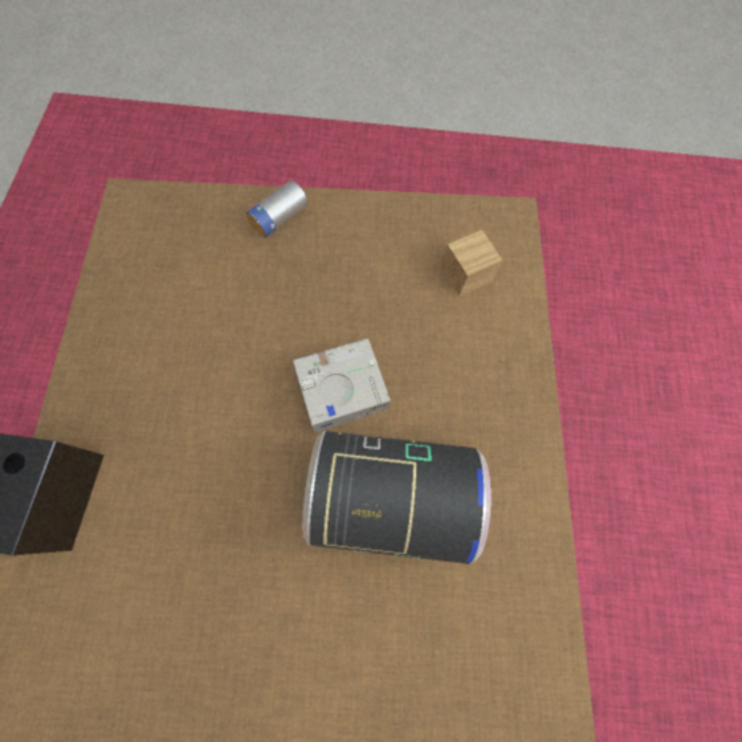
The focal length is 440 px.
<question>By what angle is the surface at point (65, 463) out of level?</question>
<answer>approximately 90 deg</answer>
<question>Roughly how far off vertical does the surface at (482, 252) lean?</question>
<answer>approximately 90 deg</answer>
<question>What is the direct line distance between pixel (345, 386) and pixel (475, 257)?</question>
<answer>approximately 15.0 cm</answer>
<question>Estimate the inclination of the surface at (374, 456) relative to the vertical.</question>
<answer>approximately 58 deg</answer>
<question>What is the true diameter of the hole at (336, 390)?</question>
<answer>approximately 2.6 cm</answer>
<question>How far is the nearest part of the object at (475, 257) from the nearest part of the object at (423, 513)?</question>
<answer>approximately 13.9 cm</answer>
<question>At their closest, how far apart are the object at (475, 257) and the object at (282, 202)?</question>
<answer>approximately 13.3 cm</answer>
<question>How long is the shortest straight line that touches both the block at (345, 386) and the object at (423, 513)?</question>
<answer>approximately 1.2 cm</answer>
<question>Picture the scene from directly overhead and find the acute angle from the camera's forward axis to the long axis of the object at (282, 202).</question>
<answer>approximately 41 deg</answer>
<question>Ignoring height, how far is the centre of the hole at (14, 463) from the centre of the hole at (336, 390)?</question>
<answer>approximately 20.5 cm</answer>
